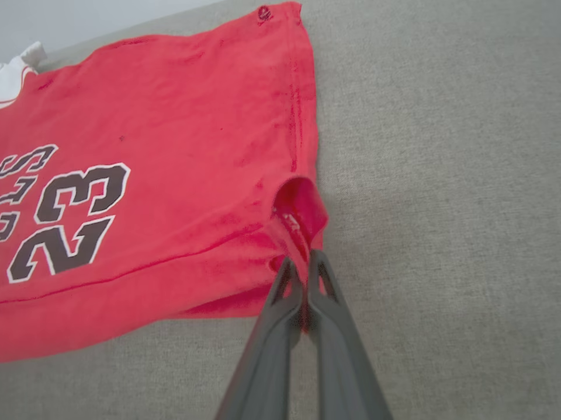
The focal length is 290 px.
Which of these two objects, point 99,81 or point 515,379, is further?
point 99,81

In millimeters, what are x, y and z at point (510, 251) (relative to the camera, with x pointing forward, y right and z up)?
(146, 124, -23)

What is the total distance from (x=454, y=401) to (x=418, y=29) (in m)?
0.270

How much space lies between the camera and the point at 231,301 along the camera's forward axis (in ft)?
0.532

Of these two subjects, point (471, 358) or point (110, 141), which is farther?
point (110, 141)

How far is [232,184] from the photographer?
18.6cm

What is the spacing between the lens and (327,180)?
0.612 ft

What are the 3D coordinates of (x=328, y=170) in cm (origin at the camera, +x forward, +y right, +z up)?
(18.9, 3.2, 2.6)

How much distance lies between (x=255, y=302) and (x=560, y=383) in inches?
5.93

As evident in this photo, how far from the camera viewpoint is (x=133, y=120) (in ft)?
0.780

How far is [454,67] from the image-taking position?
8.05 inches

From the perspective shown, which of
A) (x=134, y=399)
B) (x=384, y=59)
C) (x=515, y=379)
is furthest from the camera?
(x=384, y=59)

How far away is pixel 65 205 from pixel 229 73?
15.9 cm

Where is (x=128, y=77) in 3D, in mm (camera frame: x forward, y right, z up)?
(258, -134, 117)

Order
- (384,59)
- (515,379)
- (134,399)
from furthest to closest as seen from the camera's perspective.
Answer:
(384,59), (134,399), (515,379)

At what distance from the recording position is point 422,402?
0.133m

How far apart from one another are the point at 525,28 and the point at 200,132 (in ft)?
0.877

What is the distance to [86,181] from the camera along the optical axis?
22.2cm

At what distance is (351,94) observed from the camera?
21.4 cm

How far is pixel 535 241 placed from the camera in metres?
0.144

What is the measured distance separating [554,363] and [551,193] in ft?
0.298

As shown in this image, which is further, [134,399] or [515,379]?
[134,399]

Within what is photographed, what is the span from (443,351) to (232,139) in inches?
7.05
